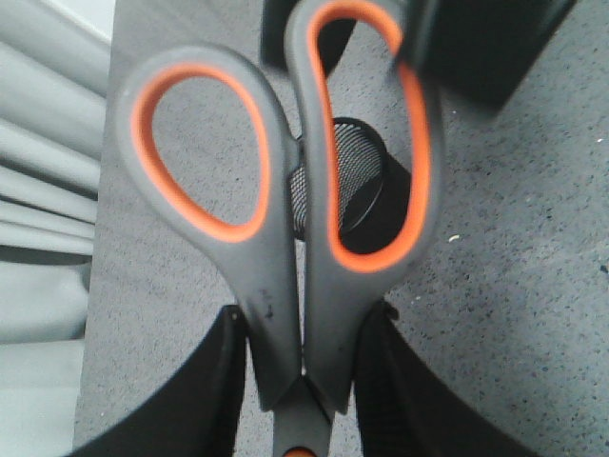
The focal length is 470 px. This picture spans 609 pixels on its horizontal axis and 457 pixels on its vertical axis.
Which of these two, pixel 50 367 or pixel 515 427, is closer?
pixel 515 427

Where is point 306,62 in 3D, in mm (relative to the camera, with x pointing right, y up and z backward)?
(0, 33, -106)

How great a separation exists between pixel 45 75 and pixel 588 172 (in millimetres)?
691

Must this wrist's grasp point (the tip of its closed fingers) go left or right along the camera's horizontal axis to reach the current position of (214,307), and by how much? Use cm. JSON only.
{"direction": "left", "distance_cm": 9.0}

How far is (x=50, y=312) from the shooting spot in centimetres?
58.2

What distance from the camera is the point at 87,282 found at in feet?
2.09

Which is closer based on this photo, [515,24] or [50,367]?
[515,24]

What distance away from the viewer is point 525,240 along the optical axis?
0.32m

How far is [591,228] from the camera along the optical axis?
30.4 cm

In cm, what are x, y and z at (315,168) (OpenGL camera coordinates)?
(0.2, 1.0, -10.8)

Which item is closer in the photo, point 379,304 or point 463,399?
point 379,304

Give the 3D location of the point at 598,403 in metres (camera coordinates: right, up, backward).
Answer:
(0.168, -0.111, -0.271)

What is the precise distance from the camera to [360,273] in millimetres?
107

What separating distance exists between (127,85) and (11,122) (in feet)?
2.11

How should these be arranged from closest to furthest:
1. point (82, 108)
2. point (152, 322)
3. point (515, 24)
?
point (515, 24)
point (152, 322)
point (82, 108)

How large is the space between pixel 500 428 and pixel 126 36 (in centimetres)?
77.0

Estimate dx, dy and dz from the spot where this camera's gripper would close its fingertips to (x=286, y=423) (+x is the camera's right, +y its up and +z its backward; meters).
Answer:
(-0.004, -0.020, -0.001)

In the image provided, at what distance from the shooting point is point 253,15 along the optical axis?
1.972 feet

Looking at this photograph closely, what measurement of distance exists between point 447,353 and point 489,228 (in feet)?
0.31

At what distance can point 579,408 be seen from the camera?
0.28 m

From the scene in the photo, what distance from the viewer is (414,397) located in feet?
0.25

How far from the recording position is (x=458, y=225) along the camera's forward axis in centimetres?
35.4

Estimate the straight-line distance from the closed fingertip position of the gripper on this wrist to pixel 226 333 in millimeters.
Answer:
27

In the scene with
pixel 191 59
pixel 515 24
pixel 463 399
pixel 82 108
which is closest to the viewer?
pixel 515 24

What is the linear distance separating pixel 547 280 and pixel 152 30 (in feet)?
2.19

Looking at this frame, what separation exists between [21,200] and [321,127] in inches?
24.02

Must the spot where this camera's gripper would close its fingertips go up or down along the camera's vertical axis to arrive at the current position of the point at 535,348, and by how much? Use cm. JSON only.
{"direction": "down", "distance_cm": 5.5}
